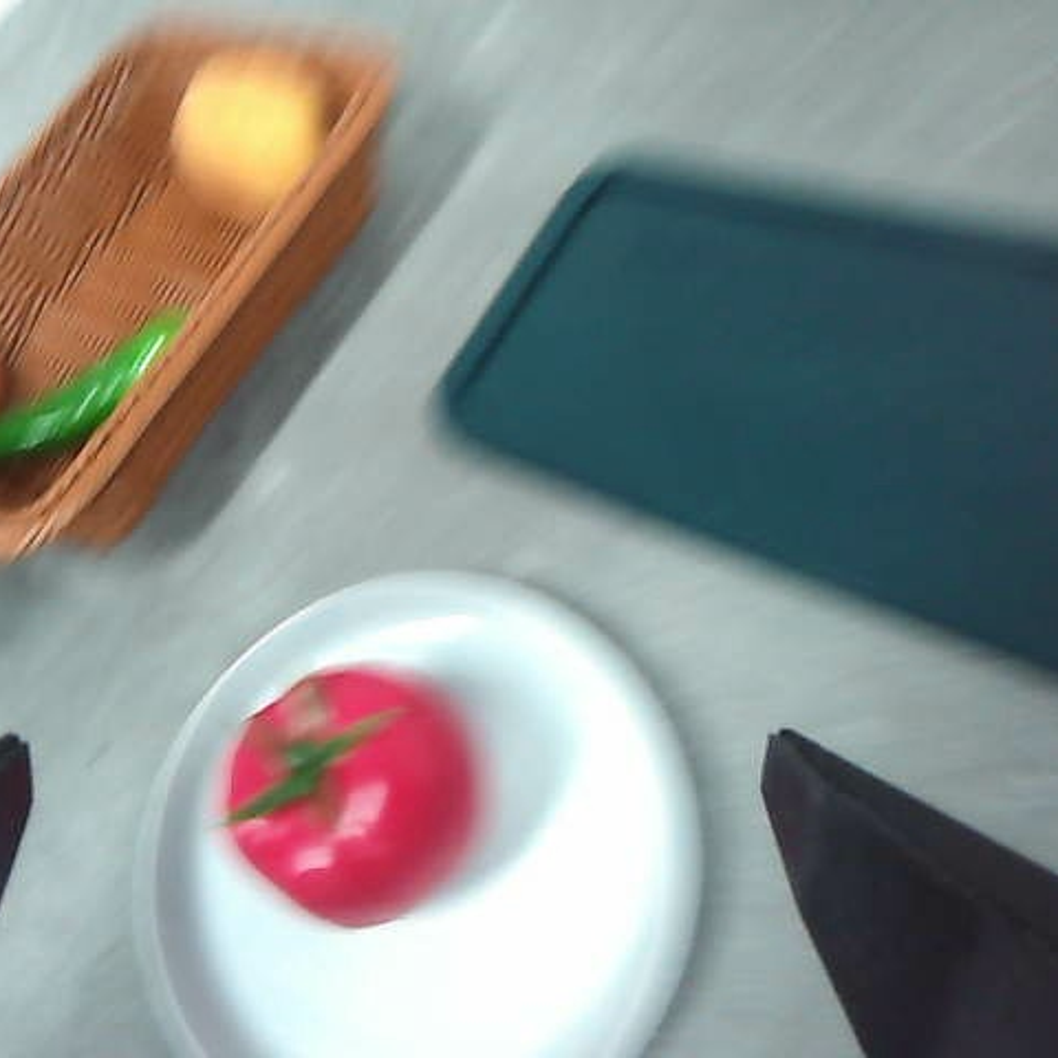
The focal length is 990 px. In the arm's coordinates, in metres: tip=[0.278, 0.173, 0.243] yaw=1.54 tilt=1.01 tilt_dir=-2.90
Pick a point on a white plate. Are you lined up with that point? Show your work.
White plate: pixel (547, 953)
Spot straight below the gripper: (686, 1010)
Gap right in the picture ≈ -0.038 m
Gap up in the picture ≈ 0.017 m
Picture right, in the arm's axes = (cos(yaw), sin(yaw)) = (cos(1.54), sin(1.54)) = (0.031, 1.000)
Picture up, in the arm's axes = (-sin(yaw), cos(yaw)) = (-1.000, 0.031)
Move = gap right × picture right + gap up × picture up = -0.038 × (0.031, 1.000) + 0.017 × (-1.000, 0.031) = (-0.018, -0.037) m
Target = tip + move = (0.278, 0.173) + (-0.018, -0.037) = (0.260, 0.136) m
Distance to move = √((-0.018)² + (-0.037)²) = 0.041 m
Lined up (within 0.02 m)? 0.041 ≥ 0.02, so no
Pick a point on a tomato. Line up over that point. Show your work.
Tomato: pixel (351, 776)
Spot straight below the gripper: (686, 1010)
Gap right in the picture ≈ -0.078 m
Gap up in the picture ≈ 0.058 m
Picture right, in the arm's axes = (cos(yaw), sin(yaw)) = (cos(1.54), sin(1.54)) = (0.031, 1.000)
Picture up, in the arm's axes = (-sin(yaw), cos(yaw)) = (-1.000, 0.031)
Move = gap right × picture right + gap up × picture up = -0.078 × (0.031, 1.000) + 0.058 × (-1.000, 0.031) = (-0.060, -0.076) m
Target = tip + move = (0.278, 0.173) + (-0.060, -0.076) = (0.218, 0.097) m
Distance to move = √((-0.060)² + (-0.076)²) = 0.097 m
Already lined up (within 0.02 m)? 0.097 ≥ 0.02, so no
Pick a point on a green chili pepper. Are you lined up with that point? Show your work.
Green chili pepper: pixel (62, 417)
Spot straight below the gripper: (686, 1010)
Gap right in the picture ≈ -0.227 m
Gap up in the picture ≈ 0.243 m
Picture right, in the arm's axes = (cos(yaw), sin(yaw)) = (cos(1.54), sin(1.54)) = (0.031, 1.000)
Picture up, in the arm's axes = (-sin(yaw), cos(yaw)) = (-1.000, 0.031)
Move = gap right × picture right + gap up × picture up = -0.227 × (0.031, 1.000) + 0.243 × (-1.000, 0.031) = (-0.250, -0.219) m
Target = tip + move = (0.278, 0.173) + (-0.250, -0.219) = (0.028, -0.046) m
Distance to move = √((-0.250)² + (-0.219)²) = 0.332 m
Lined up (within 0.02 m)? 0.332 ≥ 0.02, so no
